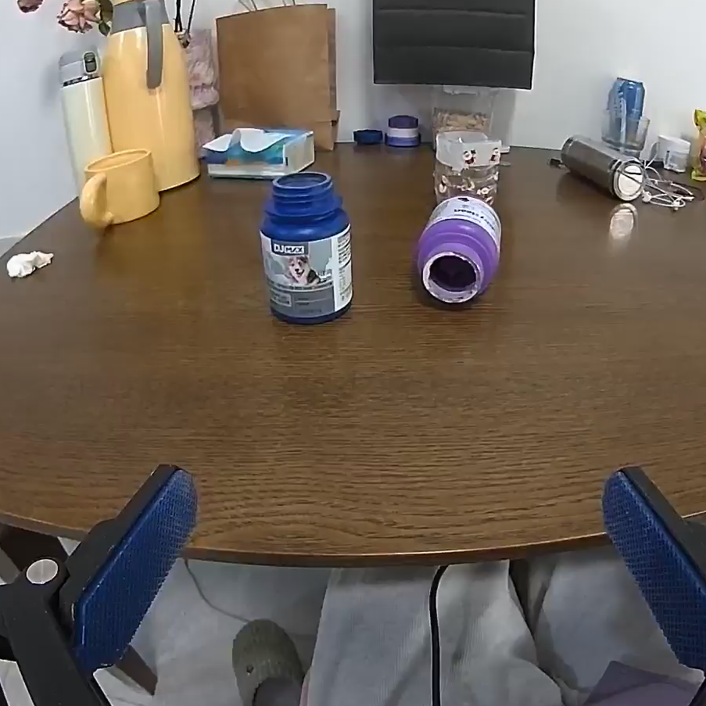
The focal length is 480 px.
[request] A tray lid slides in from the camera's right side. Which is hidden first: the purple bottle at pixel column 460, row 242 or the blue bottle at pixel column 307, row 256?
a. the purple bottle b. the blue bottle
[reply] a.
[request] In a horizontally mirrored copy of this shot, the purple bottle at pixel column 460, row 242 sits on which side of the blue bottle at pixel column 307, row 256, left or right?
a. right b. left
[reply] b.
